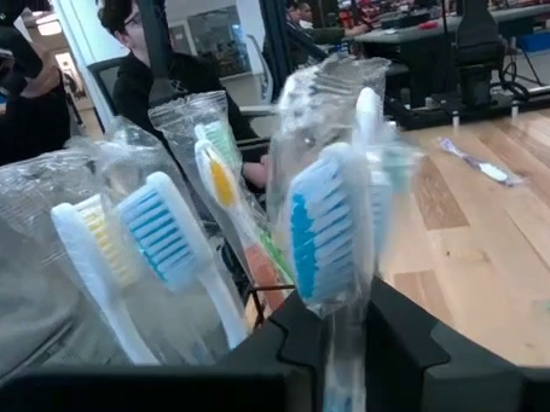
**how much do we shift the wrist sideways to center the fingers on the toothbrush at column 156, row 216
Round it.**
2 inches to the left.

